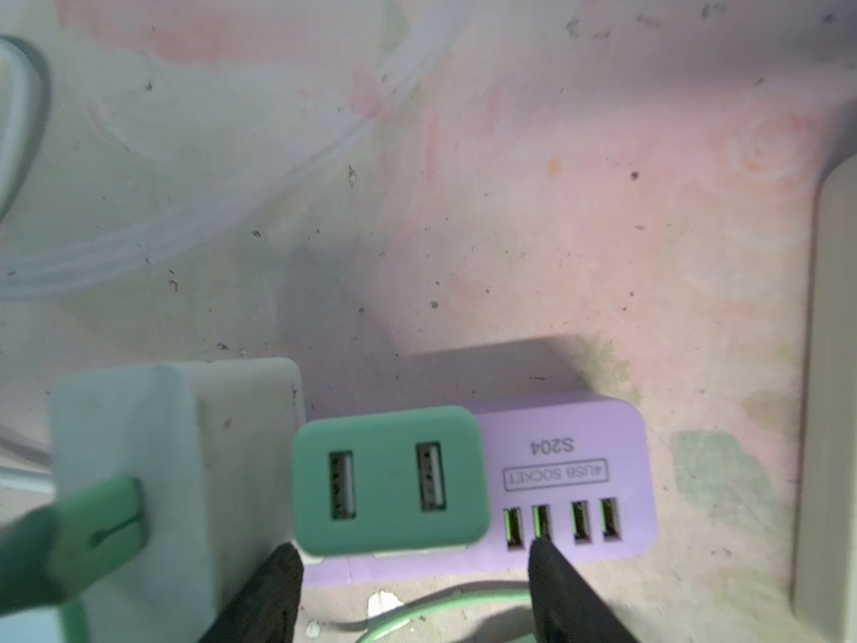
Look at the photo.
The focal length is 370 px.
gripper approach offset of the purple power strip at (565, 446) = 3.0 cm
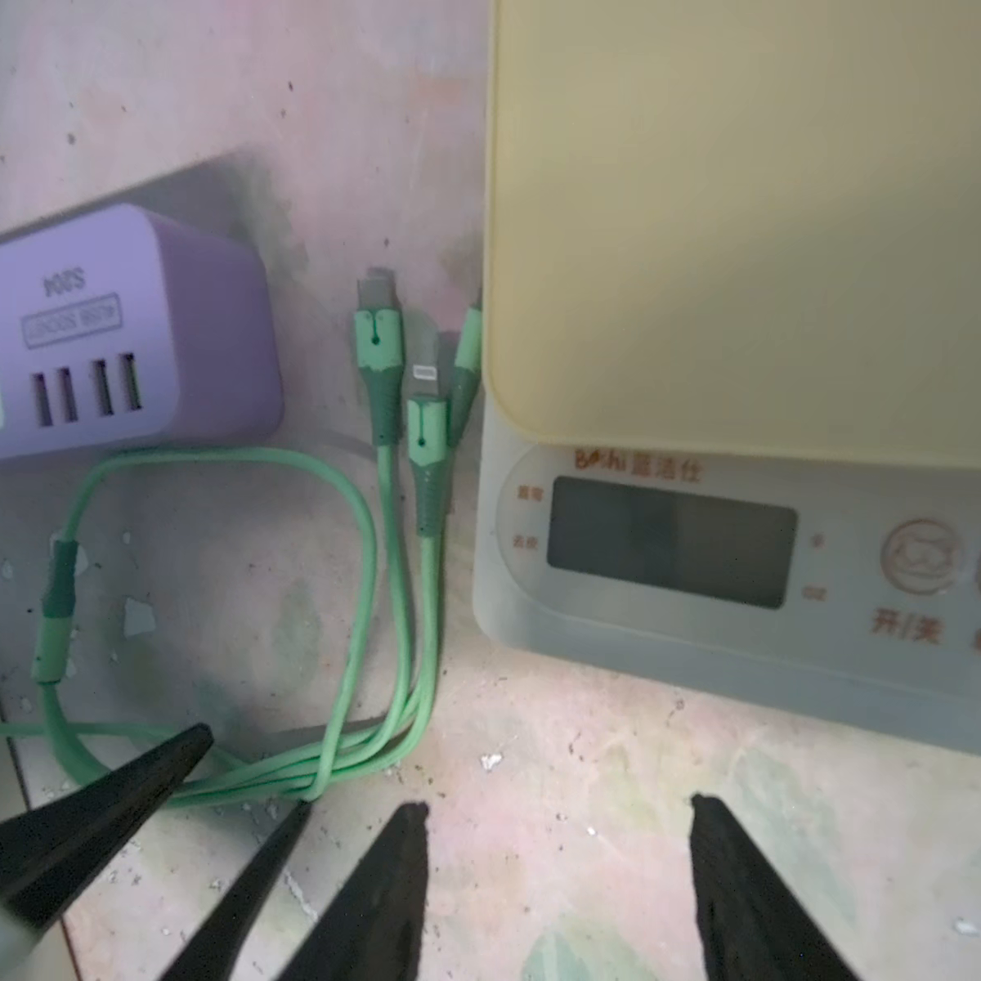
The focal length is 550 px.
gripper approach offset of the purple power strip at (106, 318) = 7.7 cm
